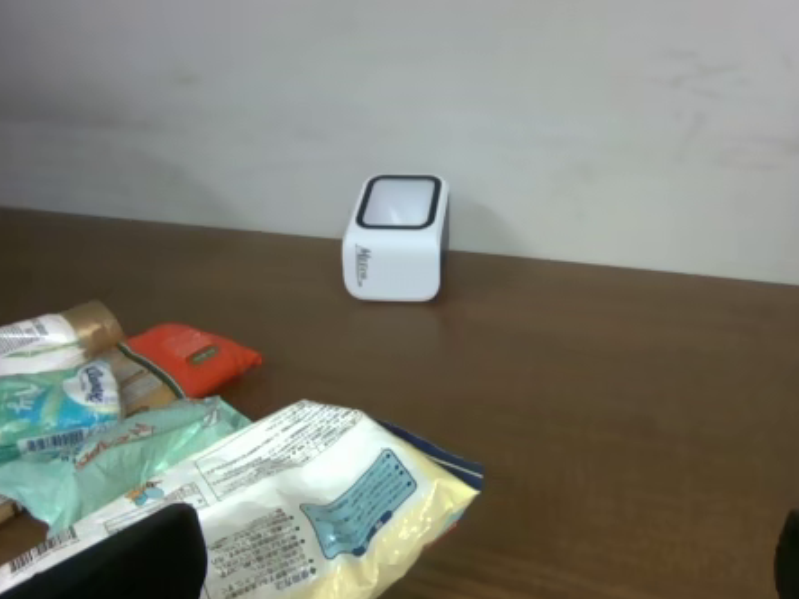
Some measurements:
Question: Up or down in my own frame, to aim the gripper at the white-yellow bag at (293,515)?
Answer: down

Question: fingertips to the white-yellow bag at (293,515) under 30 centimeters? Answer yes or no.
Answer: yes

